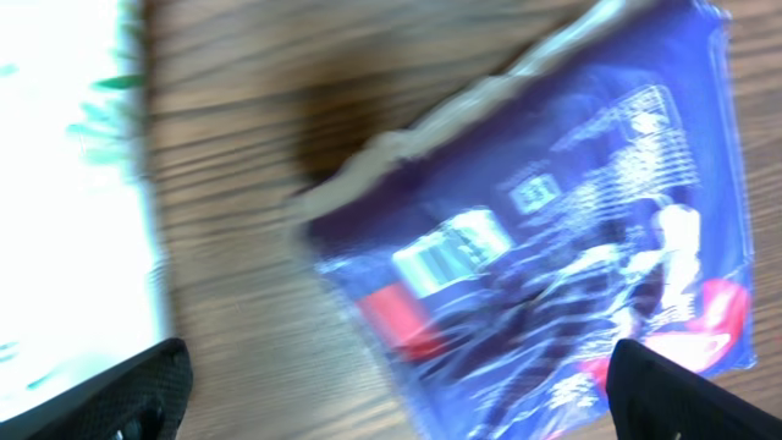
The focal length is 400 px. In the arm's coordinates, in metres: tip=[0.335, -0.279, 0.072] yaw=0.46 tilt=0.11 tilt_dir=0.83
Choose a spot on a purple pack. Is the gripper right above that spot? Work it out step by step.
Purple pack: at (526, 234)
Spot straight below the gripper: (382, 310)
Gap right in the picture ~ 0.038 m
Gap up in the picture ~ 0.025 m
Picture right, in the arm's axes = (cos(yaw), sin(yaw)) = (cos(0.46), sin(0.46)) = (0.896, 0.444)
Picture up, in the arm's axes = (-sin(yaw), cos(yaw)) = (-0.444, 0.896)
Move = gap right * picture right + gap up * picture up = 0.038 * (0.896, 0.444) + 0.025 * (-0.444, 0.896) = (0.023, 0.039) m
New position = tip + move = (0.335, -0.279) + (0.023, 0.039) = (0.358, -0.240) m
Length of the move = sqrt(0.023**2 + 0.039**2) = 0.045 m
Lined up (within 0.02 m)? 0.045 >= 0.02, so no
